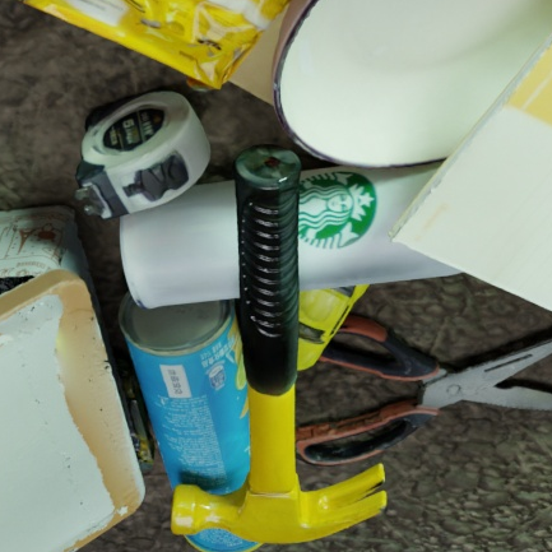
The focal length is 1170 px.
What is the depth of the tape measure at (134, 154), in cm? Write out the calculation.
Edge pixels: (81, 154), (210, 154)
Actual size parallel to the image plane: about 6.8 cm
Size in pixels = 210 - 81 = 129 px
Distance = focal length * actual size / size in pixels = 1170 * 6.8 / 129 = 61.7 cm
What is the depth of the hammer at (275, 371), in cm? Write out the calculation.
Edge pixels: (288, 149), (217, 530)
Actual size parallel to the image plane: about 20.9 cm
Size in pixels = sqrt((288 - 217)^2 + (530 - 149)^2) = 388 px
Distance = focal length * actual size / size in pixels = 1170 * 20.9 / 388 = 63.0 cm
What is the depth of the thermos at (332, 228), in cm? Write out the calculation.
Edge pixels: (120, 224), (419, 192)
Actual size parallel to the image plane: about 16.0 cm
Size in pixels = sqrt((419 - 120)^2 + (224 - 192)^2) = 301 px
Distance = focal length * actual size / size in pixels = 1170 * 16.0 / 301 = 62.2 cm
